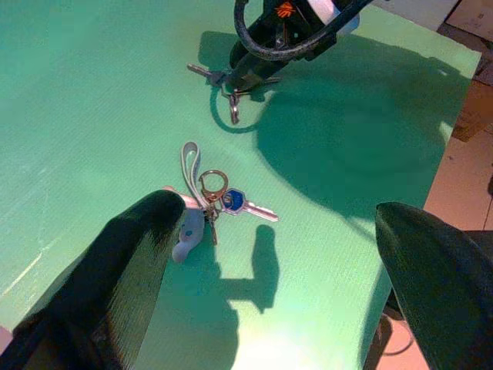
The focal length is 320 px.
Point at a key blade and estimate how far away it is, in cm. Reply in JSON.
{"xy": [266, 213], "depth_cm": 23.8}
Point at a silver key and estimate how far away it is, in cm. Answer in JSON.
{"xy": [235, 203], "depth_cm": 23.9}
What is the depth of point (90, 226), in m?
0.226
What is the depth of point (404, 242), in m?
0.086
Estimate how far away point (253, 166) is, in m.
0.255
